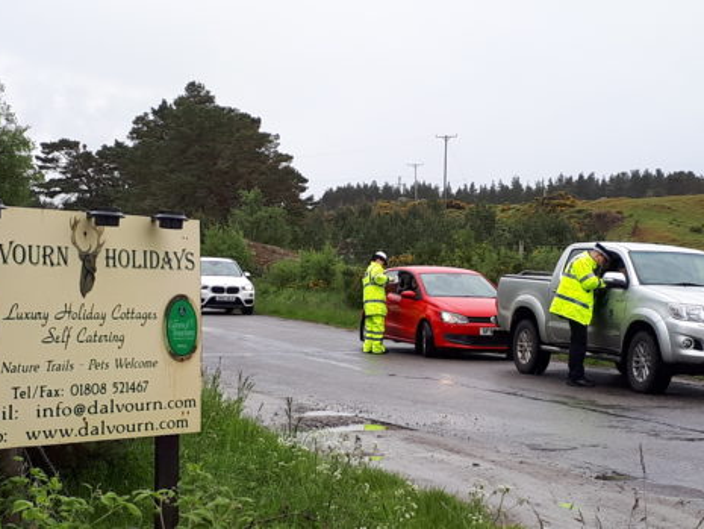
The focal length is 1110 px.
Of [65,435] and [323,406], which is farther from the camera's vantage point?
[323,406]

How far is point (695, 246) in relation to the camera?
69712 millimetres

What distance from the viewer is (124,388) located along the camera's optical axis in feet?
14.7

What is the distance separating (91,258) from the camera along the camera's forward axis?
14.6ft

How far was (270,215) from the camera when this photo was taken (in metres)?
58.6

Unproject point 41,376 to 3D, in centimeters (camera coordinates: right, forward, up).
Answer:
(-118, 427, -43)

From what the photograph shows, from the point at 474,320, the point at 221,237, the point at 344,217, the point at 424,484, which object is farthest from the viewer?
the point at 344,217

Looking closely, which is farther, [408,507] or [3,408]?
[408,507]

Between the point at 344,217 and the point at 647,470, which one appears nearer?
the point at 647,470

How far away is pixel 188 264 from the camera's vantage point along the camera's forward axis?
4.76m

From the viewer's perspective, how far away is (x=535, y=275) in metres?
16.9

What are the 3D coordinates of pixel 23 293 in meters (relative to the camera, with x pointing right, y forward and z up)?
(-1.25, 4.26, -0.11)

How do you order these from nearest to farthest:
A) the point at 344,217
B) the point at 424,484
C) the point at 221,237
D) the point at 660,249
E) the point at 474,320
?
the point at 424,484, the point at 660,249, the point at 474,320, the point at 221,237, the point at 344,217

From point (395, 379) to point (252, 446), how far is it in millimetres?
7392

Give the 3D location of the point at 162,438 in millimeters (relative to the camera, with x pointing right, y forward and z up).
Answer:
(-801, 4735, -737)

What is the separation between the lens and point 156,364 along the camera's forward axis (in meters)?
4.61

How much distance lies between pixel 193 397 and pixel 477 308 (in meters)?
14.2

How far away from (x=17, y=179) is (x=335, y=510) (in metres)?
75.5

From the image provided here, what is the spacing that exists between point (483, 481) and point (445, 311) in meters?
10.9

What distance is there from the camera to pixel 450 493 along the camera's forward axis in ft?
22.4

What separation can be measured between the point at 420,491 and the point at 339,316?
22.1 m

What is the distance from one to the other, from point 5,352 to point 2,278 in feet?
0.91

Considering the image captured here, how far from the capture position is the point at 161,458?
4755 millimetres
